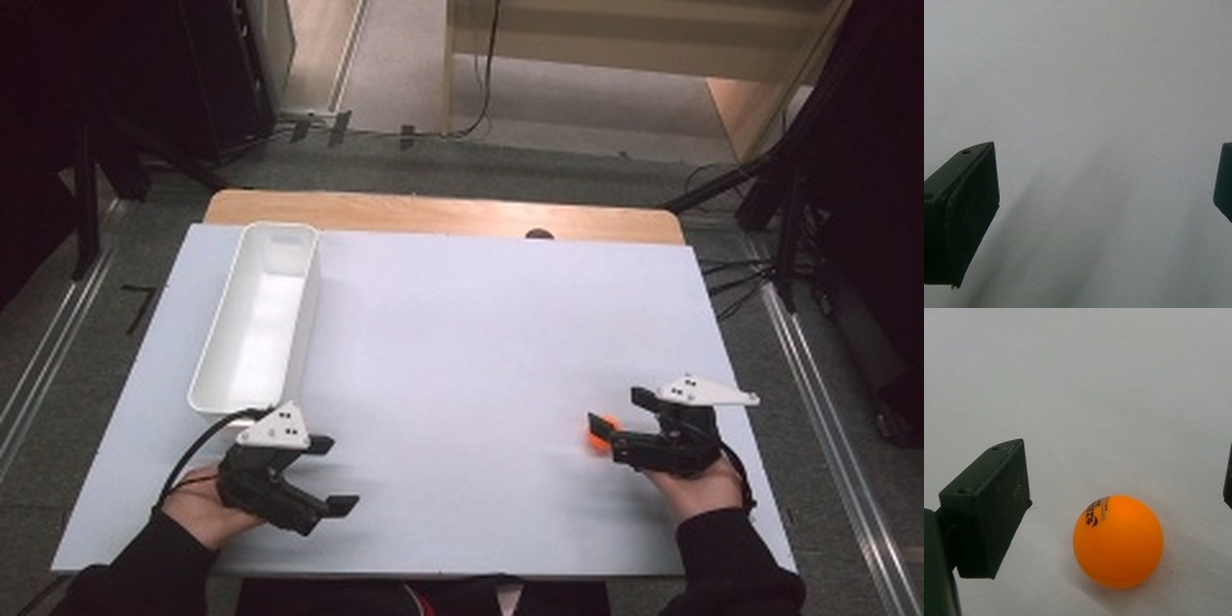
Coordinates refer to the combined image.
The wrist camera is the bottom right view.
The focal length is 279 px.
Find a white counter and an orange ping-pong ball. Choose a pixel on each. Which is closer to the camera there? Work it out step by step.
White counter: pixel (1144, 385), depth ≈ 20.8 cm
Orange ping-pong ball: pixel (1118, 539), depth ≈ 11.3 cm
Compare the depths: 11.3 < 20.8
Closer to the camera: orange ping-pong ball
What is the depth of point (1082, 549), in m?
0.118
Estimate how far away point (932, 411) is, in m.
0.219
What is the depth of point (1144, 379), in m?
0.212
